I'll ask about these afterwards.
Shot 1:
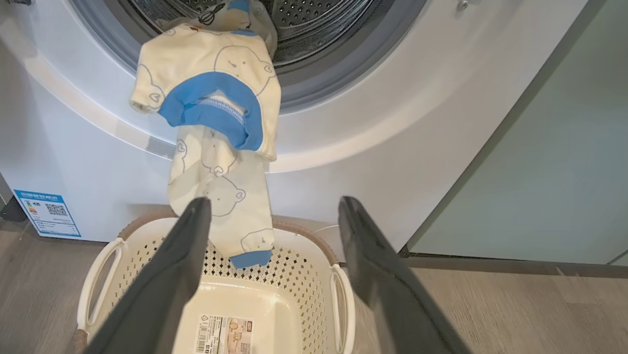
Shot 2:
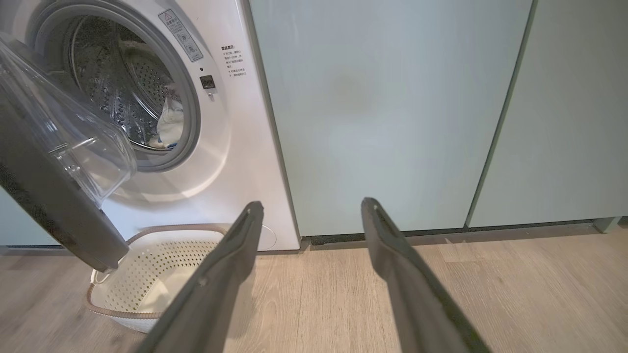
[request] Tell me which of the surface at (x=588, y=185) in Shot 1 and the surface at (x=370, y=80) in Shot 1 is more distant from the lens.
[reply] Checking the surface at (x=588, y=185) in Shot 1 against the surface at (x=370, y=80) in Shot 1, the farther from the camera turns out to be the surface at (x=588, y=185) in Shot 1.
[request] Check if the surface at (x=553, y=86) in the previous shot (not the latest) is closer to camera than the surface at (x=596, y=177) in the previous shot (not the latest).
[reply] yes
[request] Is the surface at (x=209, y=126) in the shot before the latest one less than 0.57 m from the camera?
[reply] yes
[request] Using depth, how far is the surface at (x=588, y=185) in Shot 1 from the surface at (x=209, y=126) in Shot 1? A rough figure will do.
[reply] The surface at (x=588, y=185) in Shot 1 and the surface at (x=209, y=126) in Shot 1 are 0.51 m apart.
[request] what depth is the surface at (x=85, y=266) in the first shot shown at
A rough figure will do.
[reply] The depth at the surface at (x=85, y=266) in the first shot shown is 0.52 m.
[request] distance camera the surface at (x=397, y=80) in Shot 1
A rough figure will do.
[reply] Along the camera's viewing axis, the surface at (x=397, y=80) in Shot 1 is 0.35 m out.
